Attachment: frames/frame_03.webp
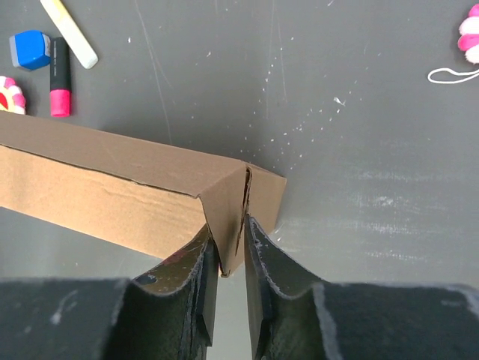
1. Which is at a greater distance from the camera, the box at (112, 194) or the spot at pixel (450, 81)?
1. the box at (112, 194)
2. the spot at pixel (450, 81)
2. the spot at pixel (450, 81)
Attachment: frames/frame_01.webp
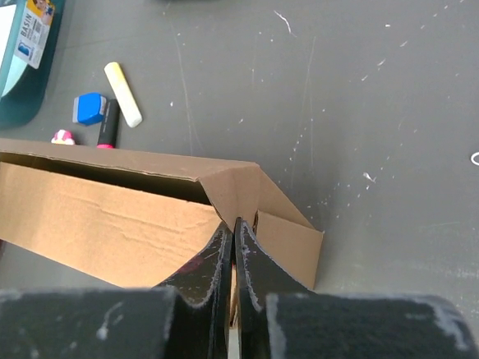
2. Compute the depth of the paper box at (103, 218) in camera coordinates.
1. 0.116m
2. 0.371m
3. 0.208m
3. 0.208m
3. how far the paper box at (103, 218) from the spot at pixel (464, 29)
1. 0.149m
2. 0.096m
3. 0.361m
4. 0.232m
3. 0.361m
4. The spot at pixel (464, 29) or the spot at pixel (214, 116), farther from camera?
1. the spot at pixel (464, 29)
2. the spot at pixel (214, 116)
2. the spot at pixel (214, 116)
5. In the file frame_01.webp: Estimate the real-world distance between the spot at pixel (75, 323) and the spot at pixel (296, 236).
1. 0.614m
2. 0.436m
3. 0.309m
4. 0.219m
4. 0.219m
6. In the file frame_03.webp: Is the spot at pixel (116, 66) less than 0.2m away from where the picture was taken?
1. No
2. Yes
1. No
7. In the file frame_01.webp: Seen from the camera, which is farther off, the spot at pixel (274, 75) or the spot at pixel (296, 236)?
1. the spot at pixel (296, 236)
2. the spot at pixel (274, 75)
2. the spot at pixel (274, 75)
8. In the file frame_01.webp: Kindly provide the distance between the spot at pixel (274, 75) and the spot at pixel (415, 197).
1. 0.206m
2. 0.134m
1. 0.206m
